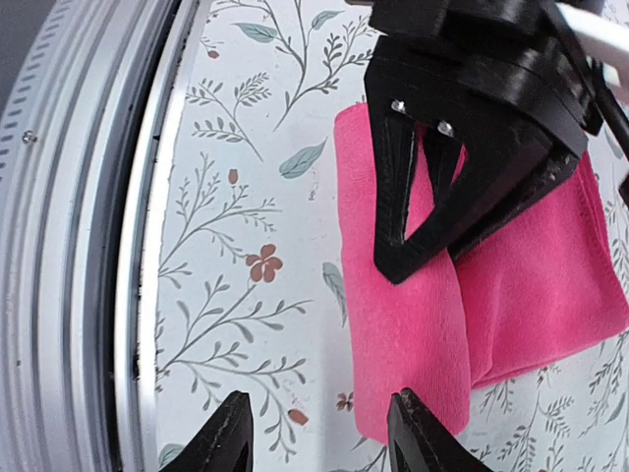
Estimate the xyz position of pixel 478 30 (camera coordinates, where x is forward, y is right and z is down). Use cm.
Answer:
(6.0, 3.7, -4.6)

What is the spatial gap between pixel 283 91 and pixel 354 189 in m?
0.086

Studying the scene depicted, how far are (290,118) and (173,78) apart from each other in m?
0.097

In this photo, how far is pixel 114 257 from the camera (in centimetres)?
18.2

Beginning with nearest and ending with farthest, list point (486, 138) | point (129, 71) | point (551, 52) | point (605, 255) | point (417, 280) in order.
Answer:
point (551, 52) < point (486, 138) < point (417, 280) < point (605, 255) < point (129, 71)

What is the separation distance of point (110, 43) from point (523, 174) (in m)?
0.266

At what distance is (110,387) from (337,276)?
155mm

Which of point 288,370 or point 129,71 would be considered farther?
point 129,71

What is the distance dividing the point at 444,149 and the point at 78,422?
0.248 metres

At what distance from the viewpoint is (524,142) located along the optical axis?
0.224 feet

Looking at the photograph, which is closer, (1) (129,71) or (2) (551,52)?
(2) (551,52)

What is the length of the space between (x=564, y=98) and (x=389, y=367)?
0.341 feet

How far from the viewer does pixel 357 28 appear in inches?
7.58

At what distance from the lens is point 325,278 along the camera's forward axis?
16.4 cm

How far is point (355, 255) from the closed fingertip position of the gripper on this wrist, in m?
0.061

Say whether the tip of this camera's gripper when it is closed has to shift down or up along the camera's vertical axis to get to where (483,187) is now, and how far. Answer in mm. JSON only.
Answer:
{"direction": "up", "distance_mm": 65}

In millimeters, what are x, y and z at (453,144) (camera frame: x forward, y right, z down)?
(133, 59, -39)

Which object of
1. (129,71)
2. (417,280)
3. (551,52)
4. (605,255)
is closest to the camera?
(551,52)

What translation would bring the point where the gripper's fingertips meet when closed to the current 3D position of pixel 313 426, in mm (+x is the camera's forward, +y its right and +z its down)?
(57, -3, 45)

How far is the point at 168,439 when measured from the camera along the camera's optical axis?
146 mm

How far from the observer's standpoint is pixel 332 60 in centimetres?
18.7

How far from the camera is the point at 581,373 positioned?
6.12 inches

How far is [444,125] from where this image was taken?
8.7 centimetres

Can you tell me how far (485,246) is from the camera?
0.491 feet

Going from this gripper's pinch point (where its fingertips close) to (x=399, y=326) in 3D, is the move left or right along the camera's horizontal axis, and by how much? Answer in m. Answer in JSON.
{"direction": "right", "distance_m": 0.029}

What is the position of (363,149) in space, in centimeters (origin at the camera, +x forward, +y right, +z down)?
(13.5, 1.9, -3.5)

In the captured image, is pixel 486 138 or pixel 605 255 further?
pixel 605 255
